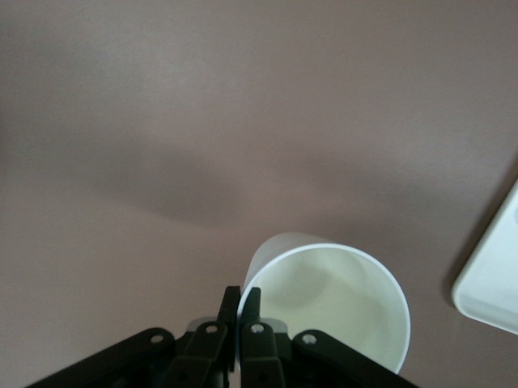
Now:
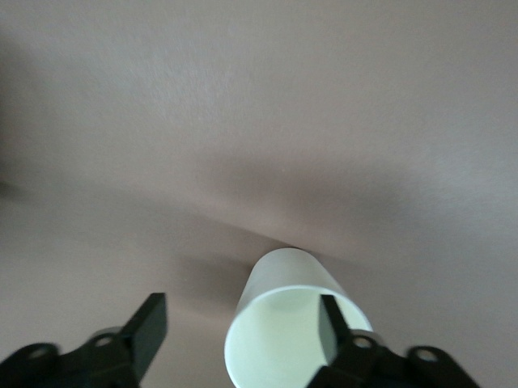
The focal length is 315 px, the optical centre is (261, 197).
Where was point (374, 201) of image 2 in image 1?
[213, 168]
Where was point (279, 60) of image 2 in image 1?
[140, 71]
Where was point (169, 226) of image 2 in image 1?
[76, 184]
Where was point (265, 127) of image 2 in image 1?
[134, 116]
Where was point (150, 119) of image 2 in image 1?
[58, 110]
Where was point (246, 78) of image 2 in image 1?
[119, 83]
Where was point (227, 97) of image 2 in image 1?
[107, 96]
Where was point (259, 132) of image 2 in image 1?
[131, 120]
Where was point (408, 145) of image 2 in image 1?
[232, 129]
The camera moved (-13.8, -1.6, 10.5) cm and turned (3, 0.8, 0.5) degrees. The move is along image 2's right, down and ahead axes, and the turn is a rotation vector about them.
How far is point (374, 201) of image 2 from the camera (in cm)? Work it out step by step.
Match in image 1: (213, 168)
Lens distortion: small
Without the rotation = (213, 168) rotated by (-3, -0.8, -0.5) degrees = (208, 185)
Parallax in x = 208 - 374 = -166 px
Pixels from centre = 208 - 261 = -53 px
Depth = (focal length × move right - pixels from centre × move ahead) / parallax = (315 × (-13.8) - (-53) × 10.5) / (-166) = (-4347 - (-556.5)) / (-166) = -3790.5 / (-166) = 22.8 cm
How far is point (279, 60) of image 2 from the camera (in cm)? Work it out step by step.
Match in image 1: (140, 71)
Lens distortion: small
Without the rotation = (140, 71) rotated by (-3, -0.8, -0.5) degrees = (136, 90)
Parallax in x = 136 - 279 = -143 px
Pixels from centre = 136 - 261 = -125 px
Depth = (focal length × move right - pixels from centre × move ahead) / parallax = (315 × (-13.8) - (-125) × 10.5) / (-143) = (-4347 - (-1312.5)) / (-143) = -3034.5 / (-143) = 21.2 cm
